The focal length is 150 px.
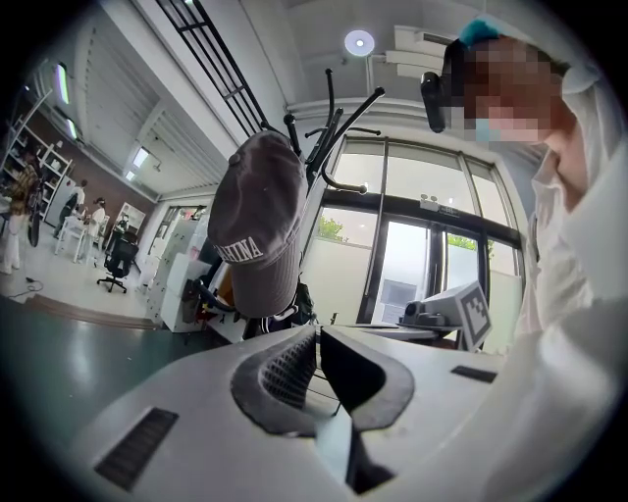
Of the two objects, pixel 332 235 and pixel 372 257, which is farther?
pixel 332 235

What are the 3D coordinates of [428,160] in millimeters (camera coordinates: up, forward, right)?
(1814, 2244, 2234)

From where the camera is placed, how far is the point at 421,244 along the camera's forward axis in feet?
5.77

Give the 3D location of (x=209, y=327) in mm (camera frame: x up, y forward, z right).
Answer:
(-1088, 1690, -1503)

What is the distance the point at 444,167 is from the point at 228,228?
3638 mm

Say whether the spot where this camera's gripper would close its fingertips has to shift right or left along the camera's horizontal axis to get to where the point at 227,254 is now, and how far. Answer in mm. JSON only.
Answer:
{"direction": "left", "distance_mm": 113}

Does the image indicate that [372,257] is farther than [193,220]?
No

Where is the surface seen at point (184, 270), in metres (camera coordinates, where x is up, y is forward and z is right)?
(-0.234, 1.472, -1.617)

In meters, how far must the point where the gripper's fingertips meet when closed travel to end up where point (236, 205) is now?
0.15

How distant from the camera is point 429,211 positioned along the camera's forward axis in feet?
5.81

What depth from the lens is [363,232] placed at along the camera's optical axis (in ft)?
6.58

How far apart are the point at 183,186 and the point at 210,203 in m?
1.55

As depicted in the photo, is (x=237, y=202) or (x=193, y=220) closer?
(x=237, y=202)

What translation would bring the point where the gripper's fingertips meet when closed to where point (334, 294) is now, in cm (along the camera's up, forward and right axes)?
(-49.3, 169.8, 22.1)

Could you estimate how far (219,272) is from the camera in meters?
1.35

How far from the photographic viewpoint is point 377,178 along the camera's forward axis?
2.29 meters

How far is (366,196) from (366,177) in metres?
0.52

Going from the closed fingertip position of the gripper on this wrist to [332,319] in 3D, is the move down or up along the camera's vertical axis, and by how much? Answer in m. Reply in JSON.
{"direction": "down", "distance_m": 0.739}

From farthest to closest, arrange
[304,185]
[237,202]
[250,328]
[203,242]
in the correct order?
[203,242] → [250,328] → [304,185] → [237,202]

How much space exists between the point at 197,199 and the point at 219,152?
7.341 ft

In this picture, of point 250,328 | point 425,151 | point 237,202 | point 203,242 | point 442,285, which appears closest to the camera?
point 237,202

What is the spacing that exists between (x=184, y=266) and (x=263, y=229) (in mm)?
2079

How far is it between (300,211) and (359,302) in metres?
1.73

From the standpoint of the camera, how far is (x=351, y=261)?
1.91m

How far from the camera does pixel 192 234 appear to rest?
72.59 inches

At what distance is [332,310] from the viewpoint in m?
1.74

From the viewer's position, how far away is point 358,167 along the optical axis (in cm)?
250.4
